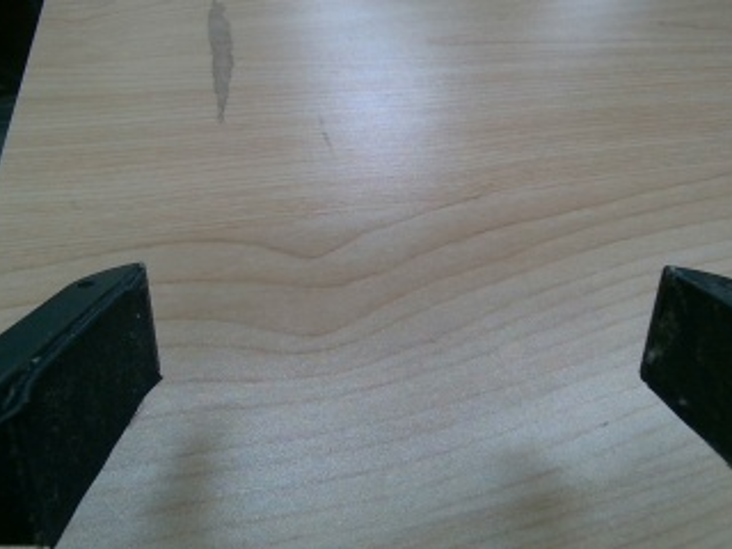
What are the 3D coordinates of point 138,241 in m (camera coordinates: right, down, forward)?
(-0.077, -0.011, 0.164)

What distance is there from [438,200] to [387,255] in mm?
32

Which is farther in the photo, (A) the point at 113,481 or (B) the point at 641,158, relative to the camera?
(B) the point at 641,158

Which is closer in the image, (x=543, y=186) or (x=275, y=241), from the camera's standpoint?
(x=275, y=241)

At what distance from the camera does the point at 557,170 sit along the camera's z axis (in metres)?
0.196

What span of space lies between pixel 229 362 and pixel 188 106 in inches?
4.79

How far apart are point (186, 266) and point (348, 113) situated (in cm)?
9.8

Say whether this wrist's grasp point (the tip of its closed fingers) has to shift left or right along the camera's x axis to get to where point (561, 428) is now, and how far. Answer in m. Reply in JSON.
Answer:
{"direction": "right", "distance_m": 0.047}

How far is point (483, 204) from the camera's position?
0.183m

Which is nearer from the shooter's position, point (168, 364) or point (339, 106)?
point (168, 364)

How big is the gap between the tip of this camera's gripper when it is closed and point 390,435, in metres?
0.046

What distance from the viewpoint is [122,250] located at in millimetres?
161

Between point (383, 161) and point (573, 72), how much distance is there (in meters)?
0.112

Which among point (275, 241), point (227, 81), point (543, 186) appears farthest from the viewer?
point (227, 81)

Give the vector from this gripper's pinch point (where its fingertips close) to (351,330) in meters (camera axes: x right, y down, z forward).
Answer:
(-0.010, 0.015, 0.038)

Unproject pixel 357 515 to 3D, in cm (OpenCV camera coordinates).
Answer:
(-0.2, 5.9, 12.0)

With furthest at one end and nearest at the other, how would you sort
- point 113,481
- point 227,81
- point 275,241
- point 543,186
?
point 227,81 > point 543,186 > point 275,241 > point 113,481

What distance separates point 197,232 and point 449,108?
119 millimetres

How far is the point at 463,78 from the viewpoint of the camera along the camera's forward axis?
0.752ft

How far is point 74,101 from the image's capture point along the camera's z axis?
0.203 m

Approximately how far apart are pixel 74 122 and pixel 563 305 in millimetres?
198

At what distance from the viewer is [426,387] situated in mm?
141

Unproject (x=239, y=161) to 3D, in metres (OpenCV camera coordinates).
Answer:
(-0.049, -0.044, 0.189)

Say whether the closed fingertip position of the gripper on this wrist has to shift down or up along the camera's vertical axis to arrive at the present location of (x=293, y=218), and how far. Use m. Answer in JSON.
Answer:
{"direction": "up", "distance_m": 0.022}

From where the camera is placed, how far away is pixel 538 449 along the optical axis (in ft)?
0.434

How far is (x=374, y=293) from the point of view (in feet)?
0.519

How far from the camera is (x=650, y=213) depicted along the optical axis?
18.5 centimetres
